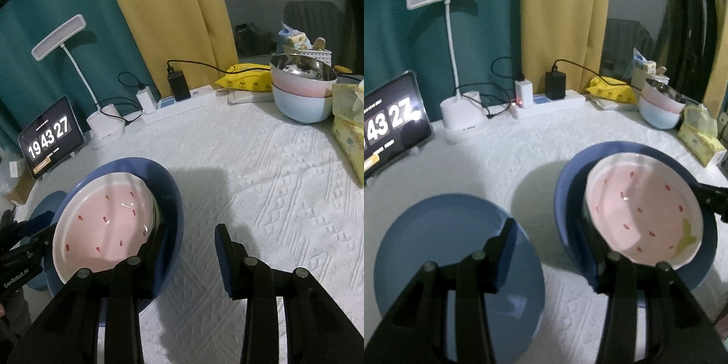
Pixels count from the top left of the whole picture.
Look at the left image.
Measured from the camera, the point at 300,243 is 13.5 cm away.
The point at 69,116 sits 40.6 cm from the camera.
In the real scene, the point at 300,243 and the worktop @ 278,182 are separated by 8.2 cm, point to point.
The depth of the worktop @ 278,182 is 18.8 cm.
